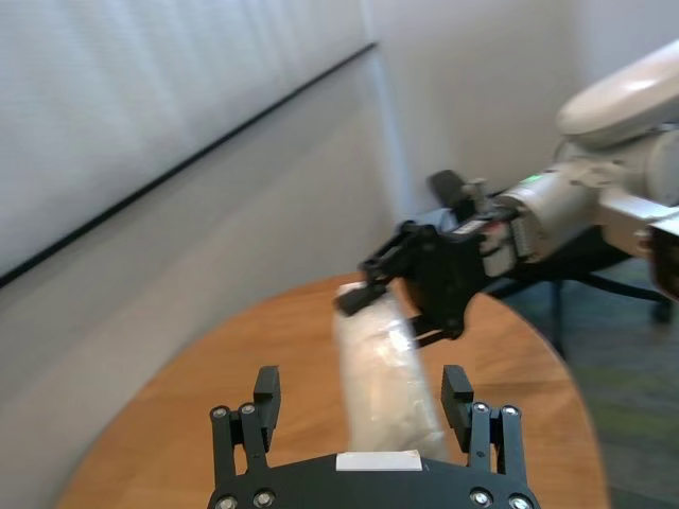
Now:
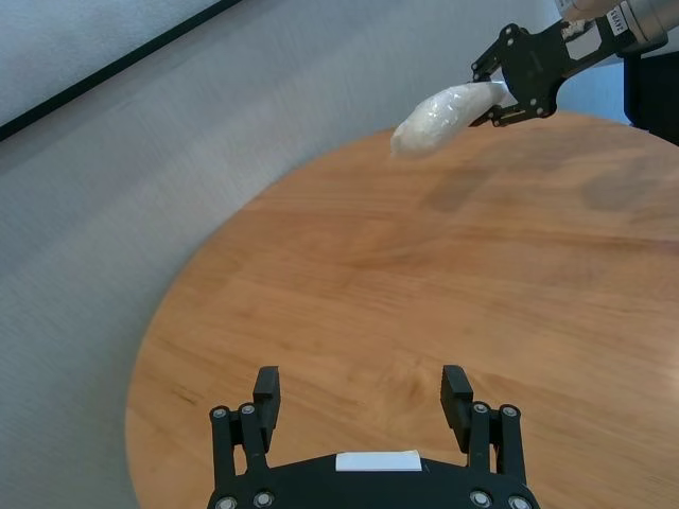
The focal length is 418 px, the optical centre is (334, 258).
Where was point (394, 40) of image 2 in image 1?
[264, 217]
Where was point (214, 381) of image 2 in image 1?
out of view
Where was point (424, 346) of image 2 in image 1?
out of view
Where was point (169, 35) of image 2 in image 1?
[49, 251]
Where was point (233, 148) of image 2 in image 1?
[120, 340]
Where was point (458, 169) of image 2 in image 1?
hidden
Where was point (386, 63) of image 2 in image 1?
[260, 235]
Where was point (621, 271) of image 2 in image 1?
hidden
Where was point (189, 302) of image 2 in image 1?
out of view
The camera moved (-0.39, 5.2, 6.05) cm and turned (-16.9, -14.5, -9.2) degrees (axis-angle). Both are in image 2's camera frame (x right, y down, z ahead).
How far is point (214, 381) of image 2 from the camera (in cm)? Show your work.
Same point in image 1: out of view, so can't triangulate
Estimated depth ≈ 40.0 cm
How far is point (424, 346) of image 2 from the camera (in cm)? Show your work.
Same point in image 1: out of view, so can't triangulate
Estimated depth ≈ 33.8 cm
